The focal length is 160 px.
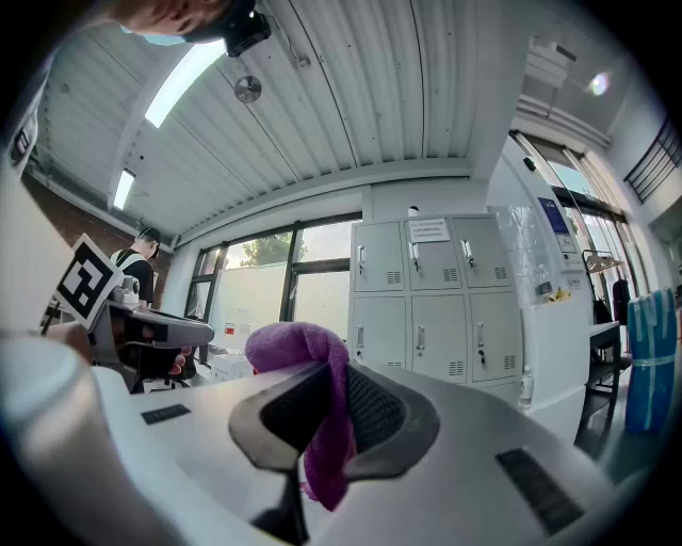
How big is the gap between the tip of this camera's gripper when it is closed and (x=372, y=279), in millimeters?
754

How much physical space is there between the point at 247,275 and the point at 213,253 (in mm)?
1415

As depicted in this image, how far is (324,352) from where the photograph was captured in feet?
0.34

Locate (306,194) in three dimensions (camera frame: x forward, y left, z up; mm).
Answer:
(1791, 412, 996)

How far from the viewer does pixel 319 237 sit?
2.02 metres

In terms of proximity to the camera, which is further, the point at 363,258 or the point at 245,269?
the point at 245,269

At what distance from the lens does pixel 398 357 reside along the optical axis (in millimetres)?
680

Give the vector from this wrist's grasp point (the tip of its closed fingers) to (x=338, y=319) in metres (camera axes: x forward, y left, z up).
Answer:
(1.445, 0.015, -0.359)

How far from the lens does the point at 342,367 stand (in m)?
0.10

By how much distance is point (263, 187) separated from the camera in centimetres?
184.8

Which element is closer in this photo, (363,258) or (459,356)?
(459,356)

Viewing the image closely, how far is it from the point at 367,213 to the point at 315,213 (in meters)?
0.77

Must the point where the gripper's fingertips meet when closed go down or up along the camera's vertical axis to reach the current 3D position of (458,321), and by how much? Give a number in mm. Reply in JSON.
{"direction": "down", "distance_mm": 152}

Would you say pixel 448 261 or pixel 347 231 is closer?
pixel 448 261

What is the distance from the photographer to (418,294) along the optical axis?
0.74 metres

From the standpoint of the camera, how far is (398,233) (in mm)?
874

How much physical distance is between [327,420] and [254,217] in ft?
8.35

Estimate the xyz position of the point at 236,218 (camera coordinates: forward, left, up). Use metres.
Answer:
(2.159, 1.618, 0.920)

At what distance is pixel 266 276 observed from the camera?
2.09 m

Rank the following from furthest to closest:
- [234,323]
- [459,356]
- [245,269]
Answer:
[245,269] > [234,323] > [459,356]

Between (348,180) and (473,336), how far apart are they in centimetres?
173.1

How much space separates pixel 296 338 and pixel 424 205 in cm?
168.3

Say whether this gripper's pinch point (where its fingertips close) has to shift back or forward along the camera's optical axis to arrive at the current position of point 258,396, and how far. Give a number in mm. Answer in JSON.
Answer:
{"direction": "back", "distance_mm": 51}

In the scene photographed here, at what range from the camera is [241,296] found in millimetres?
2156

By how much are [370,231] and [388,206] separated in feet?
2.50

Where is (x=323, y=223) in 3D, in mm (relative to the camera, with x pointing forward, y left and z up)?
(2044, 226, 708)

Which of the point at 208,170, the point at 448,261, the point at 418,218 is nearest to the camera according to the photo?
the point at 448,261
